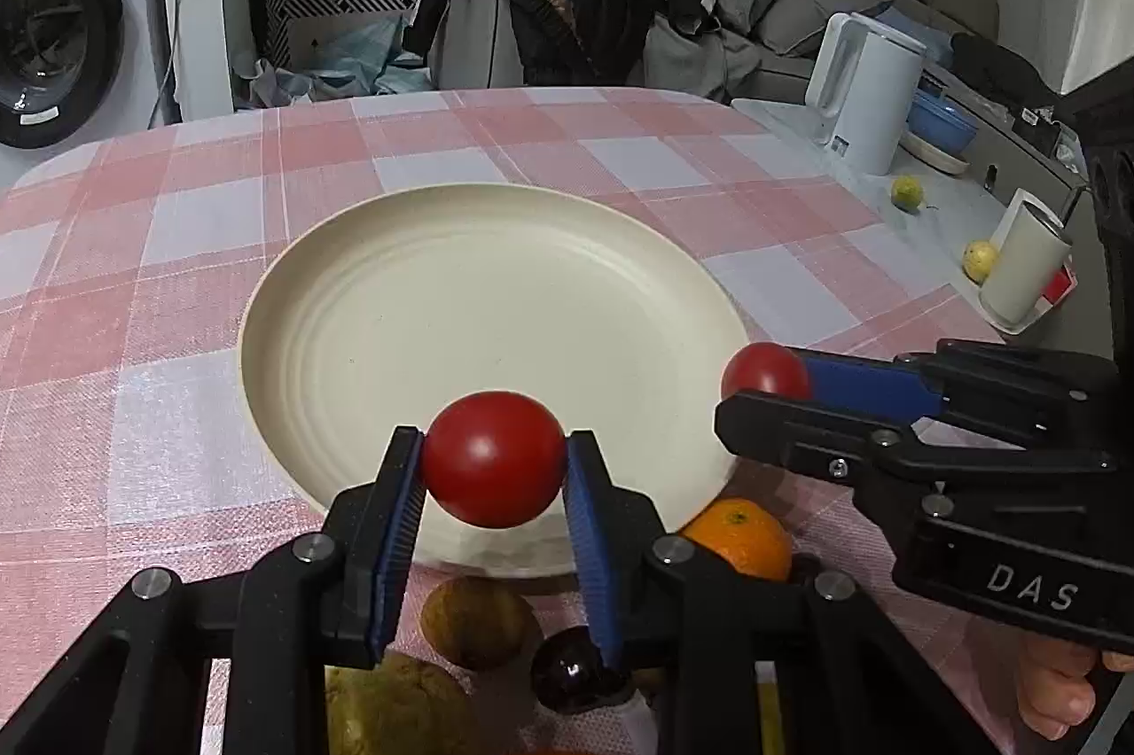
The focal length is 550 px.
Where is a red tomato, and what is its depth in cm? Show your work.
Pixel: (496, 449)
Edges: (421, 459), (565, 459)
Apparent size = 565 − 421 = 144 px
True size ≈ 2.9 cm
Distance = focal length × true size / apparent size = 550 × 2.9 / 144 = 11.1 cm
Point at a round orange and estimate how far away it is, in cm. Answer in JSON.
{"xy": [737, 529], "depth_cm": 13.4}
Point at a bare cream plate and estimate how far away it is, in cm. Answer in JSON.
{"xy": [426, 297], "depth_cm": 23.6}
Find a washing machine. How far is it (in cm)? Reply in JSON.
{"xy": [76, 81], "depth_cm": 78.8}
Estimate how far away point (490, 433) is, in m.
0.105
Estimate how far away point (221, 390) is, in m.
0.194
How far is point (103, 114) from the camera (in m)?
0.880
